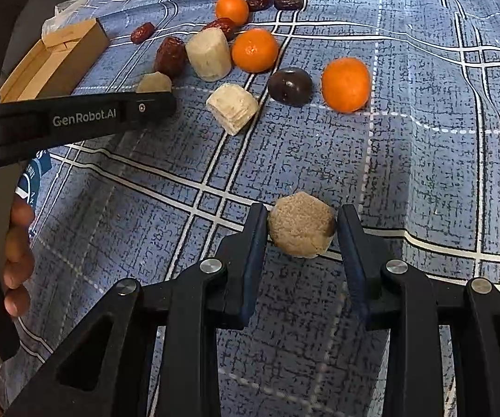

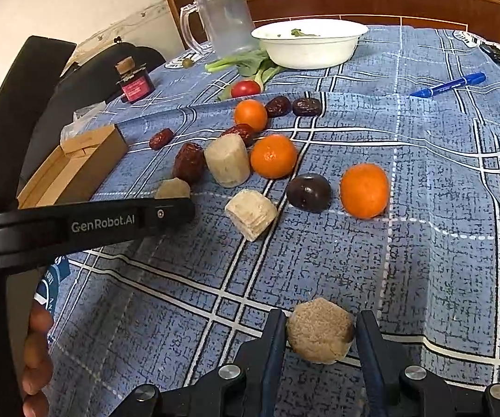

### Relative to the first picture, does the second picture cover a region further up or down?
Up

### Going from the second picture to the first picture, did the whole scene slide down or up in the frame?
Up

